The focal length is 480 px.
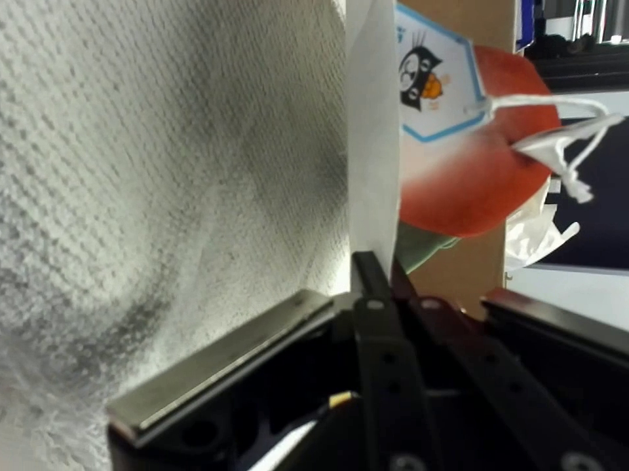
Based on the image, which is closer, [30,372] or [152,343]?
[30,372]

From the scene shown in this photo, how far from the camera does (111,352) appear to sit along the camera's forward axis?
0.142 metres

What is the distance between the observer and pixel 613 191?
193.3 centimetres

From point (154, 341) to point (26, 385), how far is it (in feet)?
0.129

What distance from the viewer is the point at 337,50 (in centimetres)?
29.0

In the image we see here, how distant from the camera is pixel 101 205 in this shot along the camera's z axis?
137mm

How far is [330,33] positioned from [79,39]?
0.180m

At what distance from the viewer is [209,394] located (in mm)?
90

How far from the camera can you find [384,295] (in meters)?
0.134

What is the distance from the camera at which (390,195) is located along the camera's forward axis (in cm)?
16.0

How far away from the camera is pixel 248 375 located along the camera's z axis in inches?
3.83

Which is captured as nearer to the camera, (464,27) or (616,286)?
(464,27)

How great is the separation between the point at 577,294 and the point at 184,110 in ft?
5.702

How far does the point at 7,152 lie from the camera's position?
112 mm

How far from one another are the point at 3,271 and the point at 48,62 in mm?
54

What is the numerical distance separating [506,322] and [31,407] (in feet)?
0.445

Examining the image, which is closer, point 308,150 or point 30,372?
point 30,372

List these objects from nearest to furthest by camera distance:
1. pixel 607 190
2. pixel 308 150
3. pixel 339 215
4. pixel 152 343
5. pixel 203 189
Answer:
pixel 152 343, pixel 203 189, pixel 308 150, pixel 339 215, pixel 607 190

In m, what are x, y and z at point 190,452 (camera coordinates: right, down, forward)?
(-0.022, 0.038, 0.084)

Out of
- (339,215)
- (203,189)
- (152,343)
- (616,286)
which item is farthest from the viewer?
(616,286)

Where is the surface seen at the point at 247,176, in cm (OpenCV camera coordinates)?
(-3.0, -2.6, 21.3)

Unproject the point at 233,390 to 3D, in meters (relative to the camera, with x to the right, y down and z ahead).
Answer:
(-0.016, 0.031, 0.094)

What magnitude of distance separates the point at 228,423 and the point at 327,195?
0.215 metres
